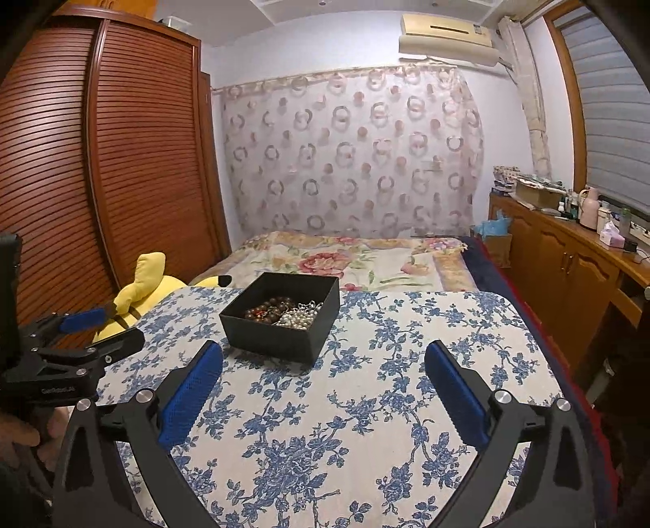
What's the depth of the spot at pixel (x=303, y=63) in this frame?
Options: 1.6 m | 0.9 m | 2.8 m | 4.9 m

1.6 m

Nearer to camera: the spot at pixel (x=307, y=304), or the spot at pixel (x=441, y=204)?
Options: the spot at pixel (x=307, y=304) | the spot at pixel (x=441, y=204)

the spot at pixel (x=307, y=304)

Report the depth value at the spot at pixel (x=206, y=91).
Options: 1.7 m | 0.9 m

1.7 m

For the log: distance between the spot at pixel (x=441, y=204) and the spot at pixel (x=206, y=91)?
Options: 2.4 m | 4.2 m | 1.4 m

2.4 m

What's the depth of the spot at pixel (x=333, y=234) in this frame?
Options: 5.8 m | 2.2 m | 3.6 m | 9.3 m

2.2 m

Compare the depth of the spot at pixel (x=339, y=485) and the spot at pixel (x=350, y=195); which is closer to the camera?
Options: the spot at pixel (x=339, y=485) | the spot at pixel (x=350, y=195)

the spot at pixel (x=339, y=485)

